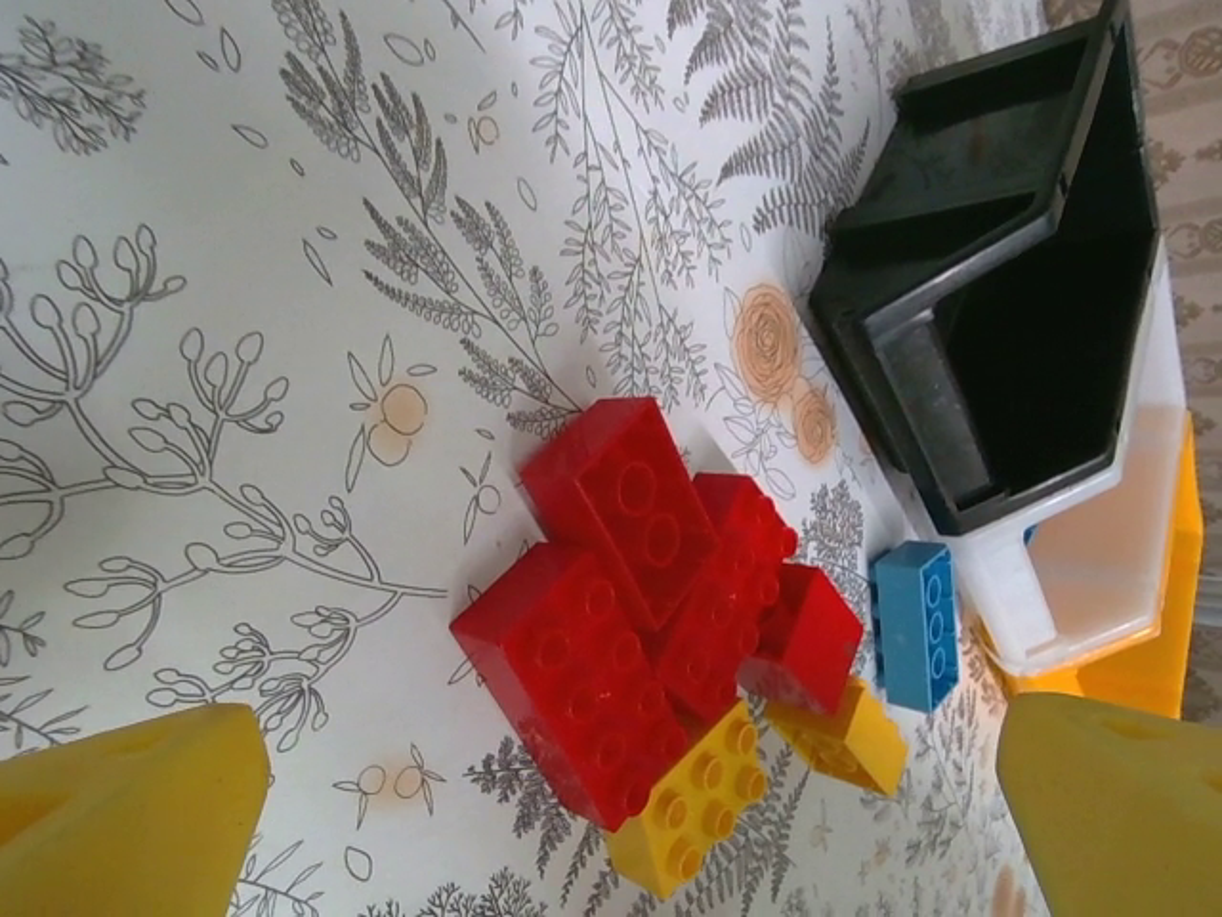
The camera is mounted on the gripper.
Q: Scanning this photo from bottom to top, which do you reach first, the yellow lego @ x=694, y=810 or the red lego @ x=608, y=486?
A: the yellow lego
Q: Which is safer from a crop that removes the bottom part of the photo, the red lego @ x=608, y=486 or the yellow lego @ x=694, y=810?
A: the red lego
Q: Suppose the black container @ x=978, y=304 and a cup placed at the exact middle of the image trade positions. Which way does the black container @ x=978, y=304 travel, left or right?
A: left
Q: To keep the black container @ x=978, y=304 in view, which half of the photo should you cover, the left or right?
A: left
